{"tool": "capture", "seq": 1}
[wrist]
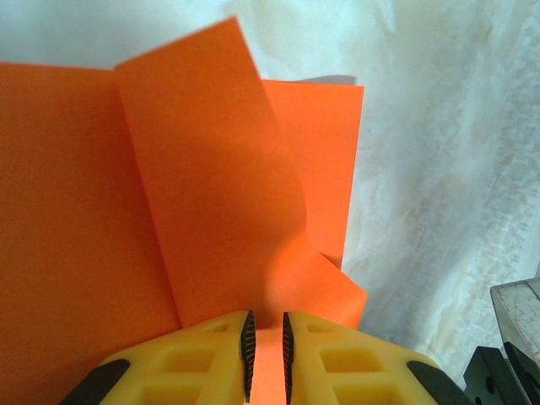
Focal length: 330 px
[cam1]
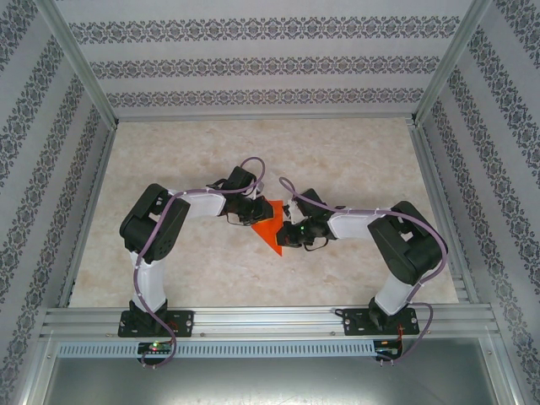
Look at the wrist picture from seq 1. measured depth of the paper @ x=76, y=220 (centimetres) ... 5.7
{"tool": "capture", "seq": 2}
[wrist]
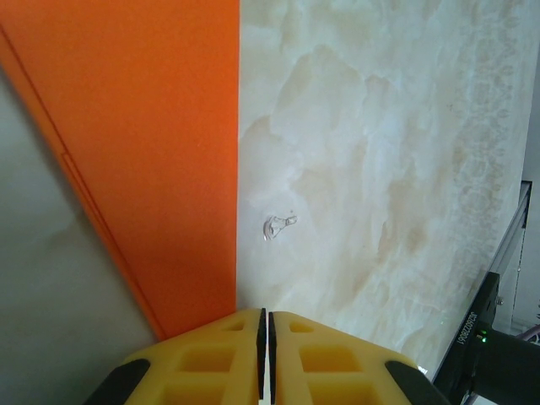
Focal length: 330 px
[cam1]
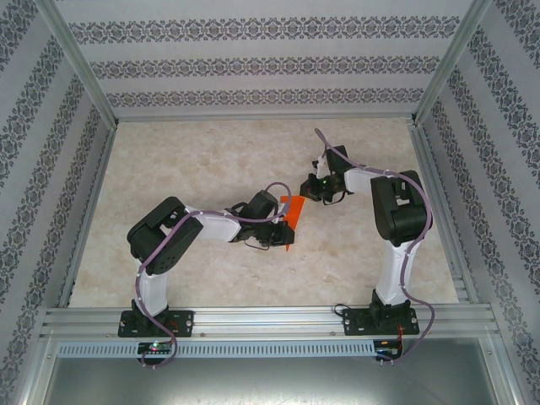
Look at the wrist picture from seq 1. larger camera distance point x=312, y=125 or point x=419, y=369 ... point x=312, y=125
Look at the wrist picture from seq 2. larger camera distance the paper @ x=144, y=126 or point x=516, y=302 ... point x=516, y=302
